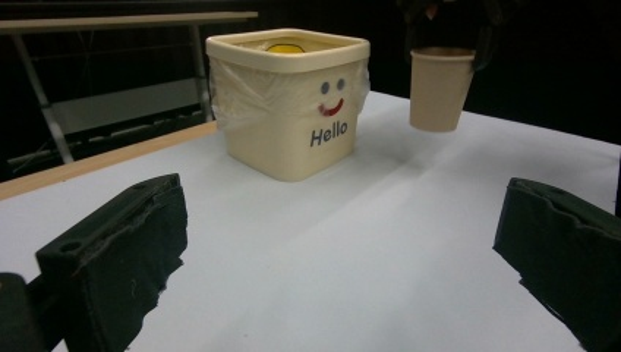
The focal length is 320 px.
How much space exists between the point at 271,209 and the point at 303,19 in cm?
109.8

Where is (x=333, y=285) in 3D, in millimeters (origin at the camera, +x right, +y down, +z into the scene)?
(18, 85, 250)

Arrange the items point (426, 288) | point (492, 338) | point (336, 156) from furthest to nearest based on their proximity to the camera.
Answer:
point (336, 156) > point (426, 288) > point (492, 338)

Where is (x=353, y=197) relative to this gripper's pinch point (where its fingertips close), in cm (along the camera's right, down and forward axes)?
(3.9, 1.6, 24.5)

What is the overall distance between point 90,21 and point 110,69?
665 mm

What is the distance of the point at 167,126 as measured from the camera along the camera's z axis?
81.20 inches

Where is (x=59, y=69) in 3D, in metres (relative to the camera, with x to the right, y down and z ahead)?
(-1.236, -0.524, 1.550)

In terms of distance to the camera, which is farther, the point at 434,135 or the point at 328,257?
the point at 434,135

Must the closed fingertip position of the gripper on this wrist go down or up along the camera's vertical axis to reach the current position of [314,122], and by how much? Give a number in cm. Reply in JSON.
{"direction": "up", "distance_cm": 6.9}

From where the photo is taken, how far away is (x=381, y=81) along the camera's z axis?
1.02m

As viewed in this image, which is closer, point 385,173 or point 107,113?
point 385,173

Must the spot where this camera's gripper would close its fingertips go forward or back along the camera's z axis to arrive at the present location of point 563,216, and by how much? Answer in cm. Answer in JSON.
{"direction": "back", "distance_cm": 4.3}

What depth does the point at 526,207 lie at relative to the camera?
8.0cm

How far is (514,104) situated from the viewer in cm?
78.5

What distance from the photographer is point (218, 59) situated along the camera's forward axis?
36.7 cm

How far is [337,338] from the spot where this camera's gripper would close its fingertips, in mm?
140

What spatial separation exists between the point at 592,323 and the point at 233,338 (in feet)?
0.65

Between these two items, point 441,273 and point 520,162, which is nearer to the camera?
point 441,273

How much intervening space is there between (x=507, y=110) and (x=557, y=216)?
870mm

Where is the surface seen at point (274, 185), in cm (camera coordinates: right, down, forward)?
(-4.3, 1.1, 37.8)

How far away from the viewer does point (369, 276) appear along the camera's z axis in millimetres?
258

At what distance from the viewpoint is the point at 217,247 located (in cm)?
28.5

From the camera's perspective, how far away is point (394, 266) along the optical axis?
0.27 meters

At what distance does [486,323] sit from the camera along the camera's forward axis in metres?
0.22

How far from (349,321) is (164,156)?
1.127ft

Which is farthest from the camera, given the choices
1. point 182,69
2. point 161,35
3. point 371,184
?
point 182,69

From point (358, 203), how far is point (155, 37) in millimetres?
1873
